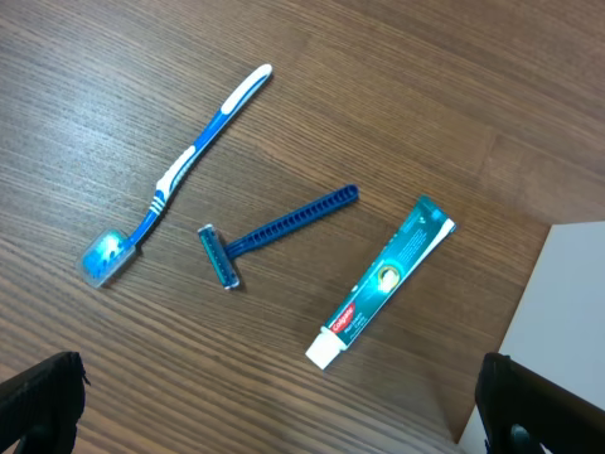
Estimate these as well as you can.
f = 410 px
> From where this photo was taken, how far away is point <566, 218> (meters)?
0.332
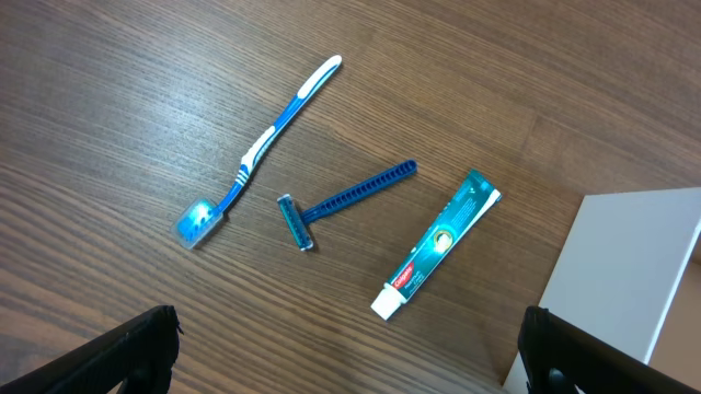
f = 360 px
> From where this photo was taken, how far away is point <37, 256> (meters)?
0.252
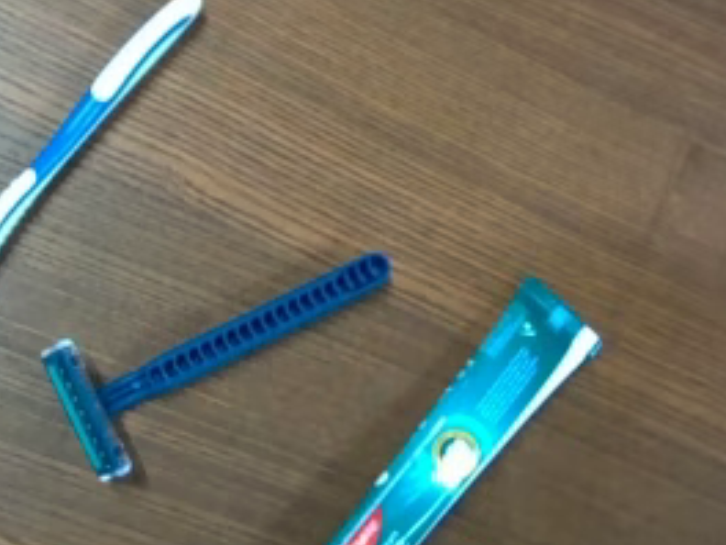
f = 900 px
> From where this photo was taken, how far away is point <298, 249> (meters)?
0.297
